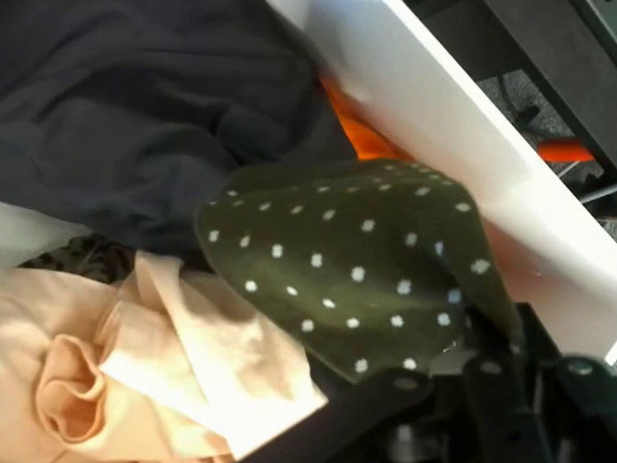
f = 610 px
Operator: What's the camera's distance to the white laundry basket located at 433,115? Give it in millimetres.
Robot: 311 mm
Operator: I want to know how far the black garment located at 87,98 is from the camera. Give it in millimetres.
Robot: 293 mm
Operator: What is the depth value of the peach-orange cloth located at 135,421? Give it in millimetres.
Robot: 296 mm
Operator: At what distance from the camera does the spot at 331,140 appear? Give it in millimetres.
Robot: 350 mm
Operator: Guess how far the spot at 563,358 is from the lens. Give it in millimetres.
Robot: 132 mm
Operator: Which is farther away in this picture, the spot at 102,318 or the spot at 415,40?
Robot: The spot at 102,318
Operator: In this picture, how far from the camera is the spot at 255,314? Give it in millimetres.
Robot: 318 mm
